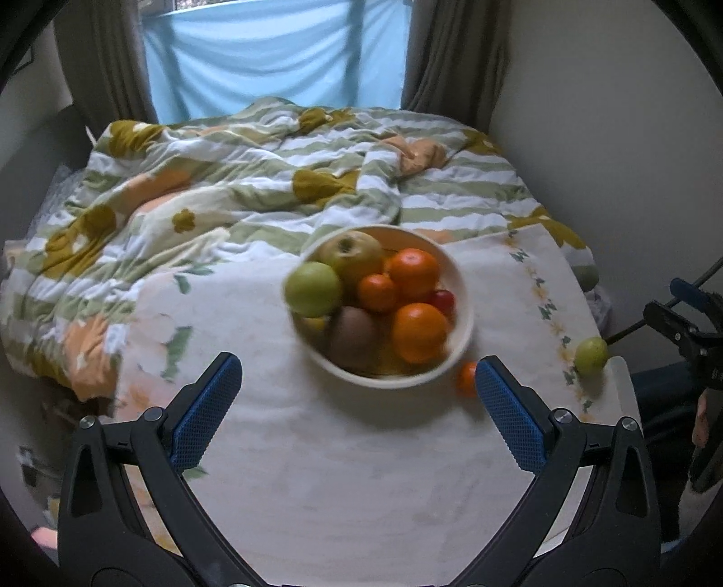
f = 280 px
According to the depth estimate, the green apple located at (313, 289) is 24 centimetres from the camera.
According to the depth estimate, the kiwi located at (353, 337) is 25 centimetres from the camera.
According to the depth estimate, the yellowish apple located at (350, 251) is 28 centimetres from the camera.
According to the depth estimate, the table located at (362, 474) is 21 centimetres from the camera.
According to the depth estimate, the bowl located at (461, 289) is 31 centimetres from the camera.
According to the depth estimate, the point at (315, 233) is 58 centimetres from the camera.
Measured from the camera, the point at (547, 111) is 75 centimetres away.
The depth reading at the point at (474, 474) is 21 centimetres.
